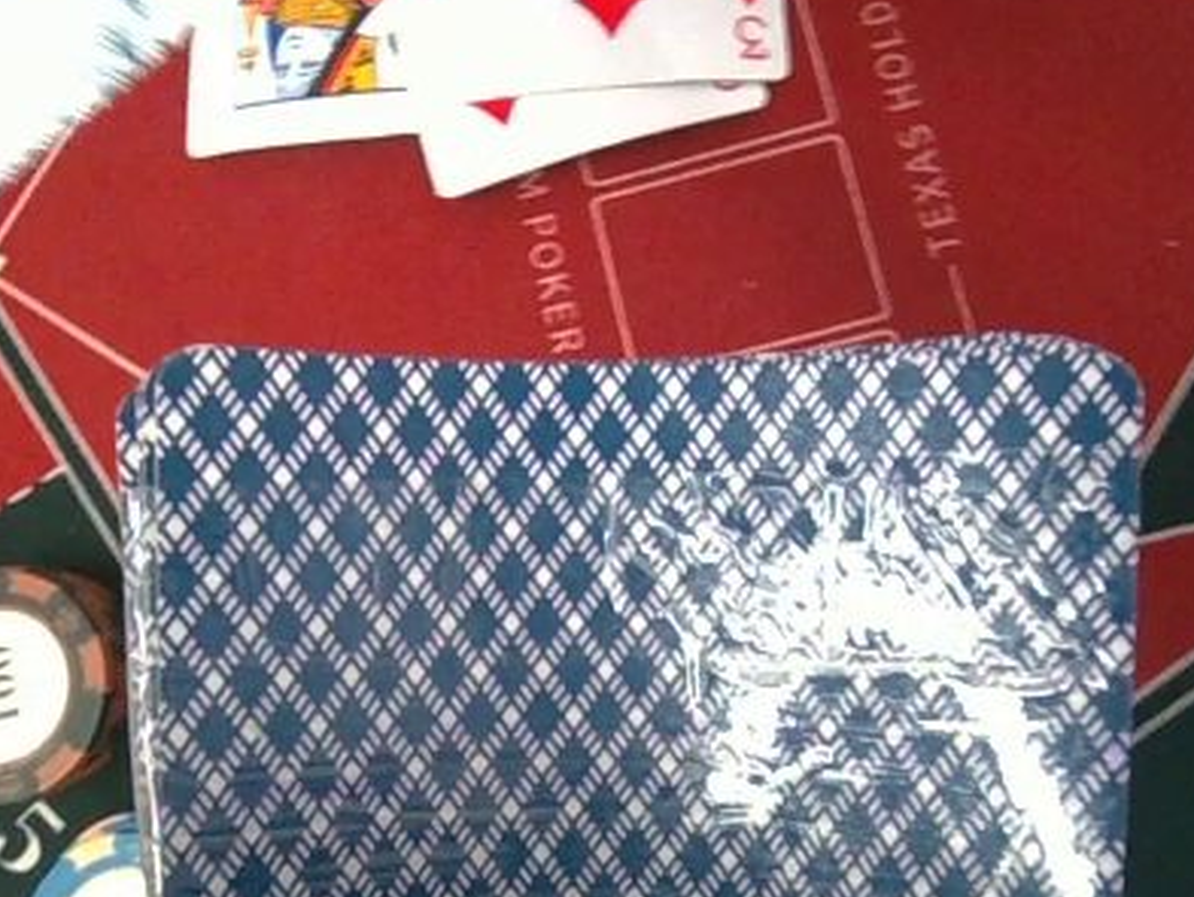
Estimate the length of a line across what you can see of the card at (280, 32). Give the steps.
Actual size ≈ 3.9 cm
Endpoints: (193, 43), (389, 20)
Size in pixels = √((389 - 193)² + (43 - 20)²) = 197 px
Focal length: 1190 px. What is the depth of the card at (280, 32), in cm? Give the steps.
Distance from the camera = focal length · actual size / size in pixels = 1190 · 3.9 / 197 = 23.6 cm
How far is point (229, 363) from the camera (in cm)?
7.1
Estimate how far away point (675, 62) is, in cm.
21.2
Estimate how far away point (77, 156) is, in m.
0.229
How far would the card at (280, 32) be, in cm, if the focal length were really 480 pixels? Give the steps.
Distance from the camera = focal length · actual size / size in pixels = 480 · 3.9 / 197 = 9.5 cm
